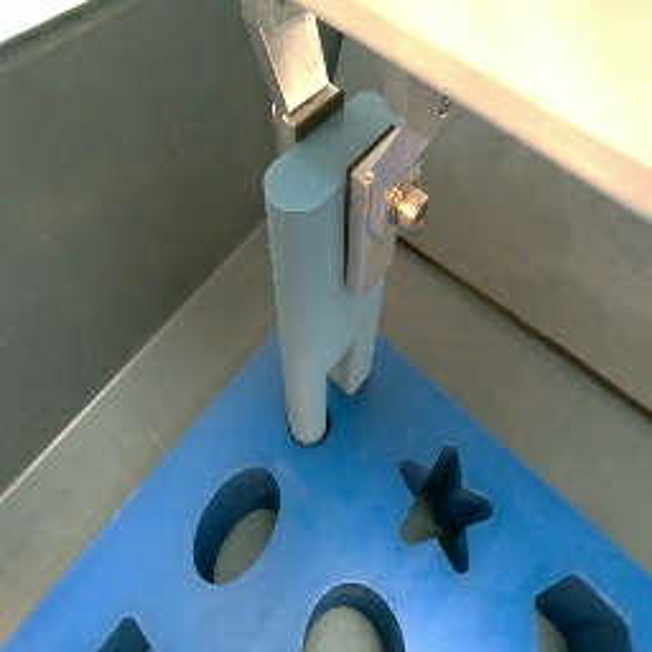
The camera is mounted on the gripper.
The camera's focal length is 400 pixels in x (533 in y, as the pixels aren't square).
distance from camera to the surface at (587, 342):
27.9 cm
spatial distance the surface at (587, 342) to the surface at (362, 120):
23.8 cm
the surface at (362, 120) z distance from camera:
13.0 cm
